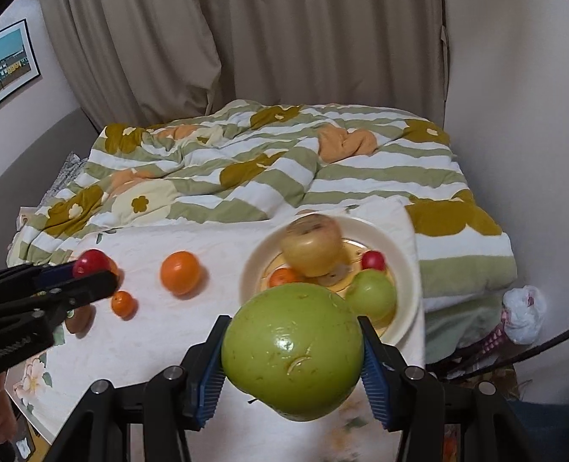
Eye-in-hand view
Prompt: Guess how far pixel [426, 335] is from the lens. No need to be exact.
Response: 49 centimetres

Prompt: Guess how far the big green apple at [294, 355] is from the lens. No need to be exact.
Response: 7 centimetres

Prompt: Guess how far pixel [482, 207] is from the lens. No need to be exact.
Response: 77 centimetres

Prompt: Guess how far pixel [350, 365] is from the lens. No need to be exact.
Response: 8 centimetres

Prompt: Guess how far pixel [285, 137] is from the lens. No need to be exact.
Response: 95 centimetres

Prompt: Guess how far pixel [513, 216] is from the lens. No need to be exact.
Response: 57 centimetres

